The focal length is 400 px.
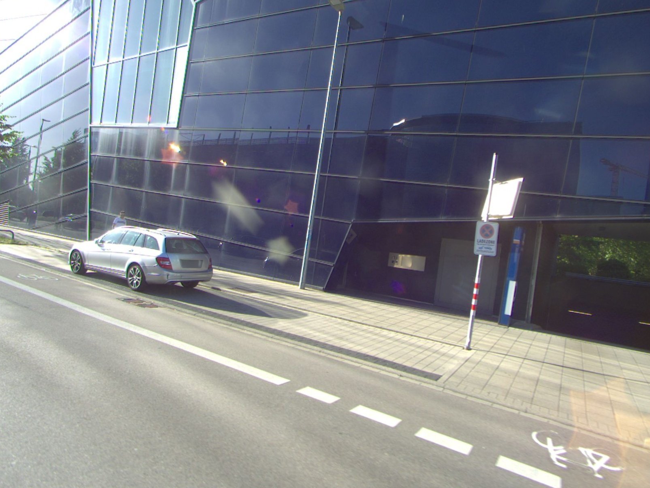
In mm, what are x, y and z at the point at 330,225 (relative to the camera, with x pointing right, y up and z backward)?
(164, 566, -12780)

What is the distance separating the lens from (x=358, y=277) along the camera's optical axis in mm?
14338

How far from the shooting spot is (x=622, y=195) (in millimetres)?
8841

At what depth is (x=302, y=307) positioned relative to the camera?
9640 millimetres

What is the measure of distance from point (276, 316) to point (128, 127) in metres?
15.2

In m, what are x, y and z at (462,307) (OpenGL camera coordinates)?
(4.25, -1.90, -12.38)

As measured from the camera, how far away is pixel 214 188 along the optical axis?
15.8 metres

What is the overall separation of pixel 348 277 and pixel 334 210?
2.93 metres

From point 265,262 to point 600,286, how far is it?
59.0 feet

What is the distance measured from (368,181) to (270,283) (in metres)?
4.31

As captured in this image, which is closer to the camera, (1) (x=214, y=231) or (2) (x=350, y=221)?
(2) (x=350, y=221)

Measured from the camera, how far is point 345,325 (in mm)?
8255

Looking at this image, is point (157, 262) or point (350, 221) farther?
point (350, 221)

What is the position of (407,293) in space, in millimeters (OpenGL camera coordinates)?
(2748, -1588, -13319)

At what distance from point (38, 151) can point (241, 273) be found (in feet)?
58.0

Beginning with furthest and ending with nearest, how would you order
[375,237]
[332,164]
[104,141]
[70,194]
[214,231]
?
1. [70,194]
2. [104,141]
3. [214,231]
4. [375,237]
5. [332,164]

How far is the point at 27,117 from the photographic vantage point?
82.0 feet

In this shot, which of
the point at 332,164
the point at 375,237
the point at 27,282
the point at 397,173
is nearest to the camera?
the point at 27,282

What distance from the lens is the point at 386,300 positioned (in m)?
12.4

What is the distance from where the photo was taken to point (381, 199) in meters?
11.9

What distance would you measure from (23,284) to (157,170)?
10.3m

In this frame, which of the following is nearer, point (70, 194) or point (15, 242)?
point (15, 242)

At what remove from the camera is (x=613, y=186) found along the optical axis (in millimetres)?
8969
